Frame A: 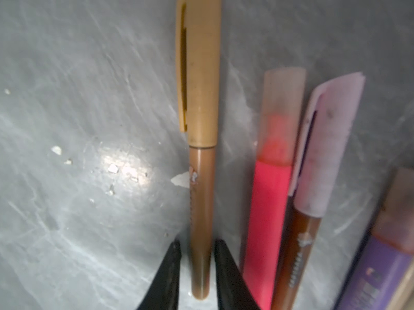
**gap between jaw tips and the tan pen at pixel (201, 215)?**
2.6cm in a straight line.

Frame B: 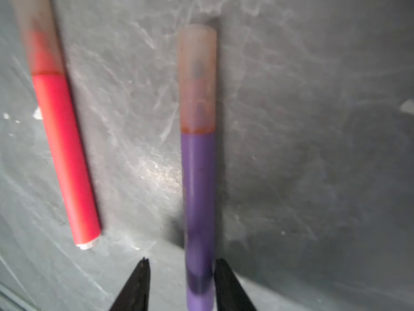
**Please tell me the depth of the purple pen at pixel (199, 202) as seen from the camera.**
It's roughly 8.3cm from the lens.

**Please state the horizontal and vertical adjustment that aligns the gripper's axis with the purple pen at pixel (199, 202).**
About 1.0cm to the right and 3.5cm up.

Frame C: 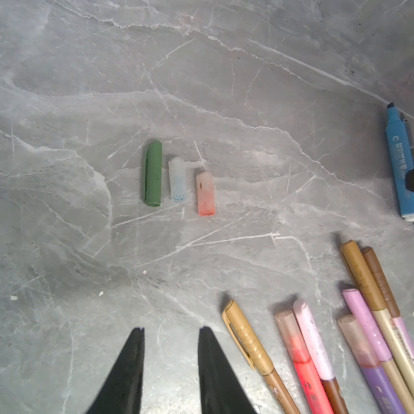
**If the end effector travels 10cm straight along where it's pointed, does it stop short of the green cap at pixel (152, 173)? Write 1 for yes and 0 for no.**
1

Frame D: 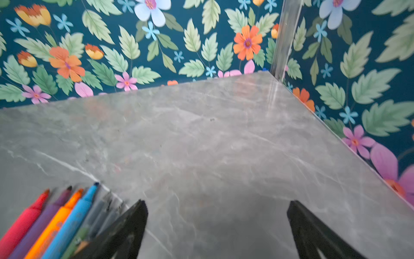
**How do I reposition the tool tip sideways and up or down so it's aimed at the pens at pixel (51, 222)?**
Move 19.3cm to the left and 8.5cm down to align with the pens at pixel (51, 222).

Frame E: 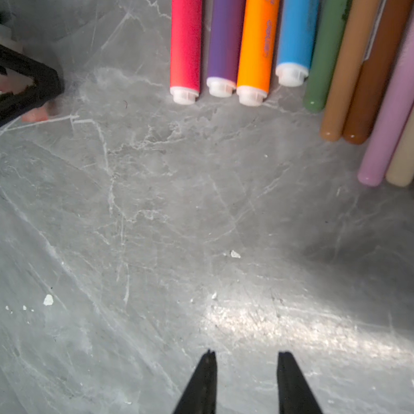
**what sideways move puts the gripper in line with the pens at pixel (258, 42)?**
0.8cm to the right, approximately.

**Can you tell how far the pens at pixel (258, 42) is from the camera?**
The depth is 12.3cm.

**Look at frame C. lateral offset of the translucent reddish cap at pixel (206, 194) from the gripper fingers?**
Around 3.2cm to the right.

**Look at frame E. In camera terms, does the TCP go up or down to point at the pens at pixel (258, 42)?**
It has to go up to point at the pens at pixel (258, 42).

